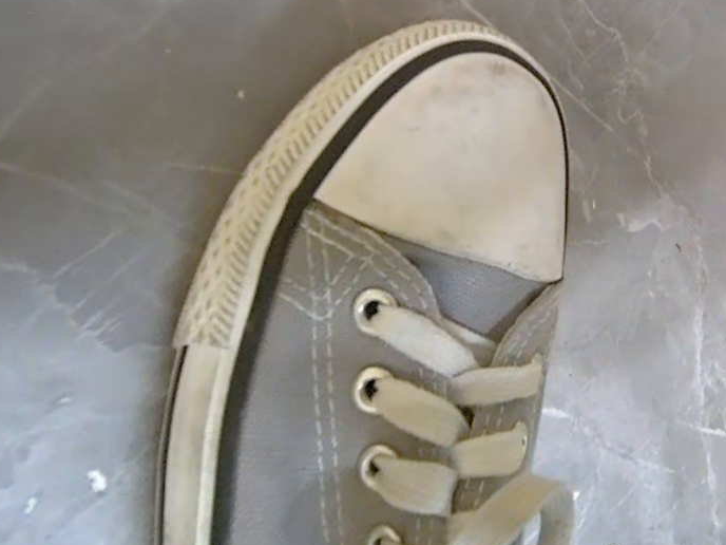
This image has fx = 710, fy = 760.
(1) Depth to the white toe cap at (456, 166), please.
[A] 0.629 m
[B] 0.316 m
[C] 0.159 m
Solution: C
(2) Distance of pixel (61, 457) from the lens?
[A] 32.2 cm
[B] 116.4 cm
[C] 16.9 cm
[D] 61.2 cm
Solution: C
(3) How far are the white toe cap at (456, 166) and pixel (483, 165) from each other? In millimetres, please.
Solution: 7 mm
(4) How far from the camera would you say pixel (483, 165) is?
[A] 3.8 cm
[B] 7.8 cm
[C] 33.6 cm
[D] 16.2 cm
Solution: D
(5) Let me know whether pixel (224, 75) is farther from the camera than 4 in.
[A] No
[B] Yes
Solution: B
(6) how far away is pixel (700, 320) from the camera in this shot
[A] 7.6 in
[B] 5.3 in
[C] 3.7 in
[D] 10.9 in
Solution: D
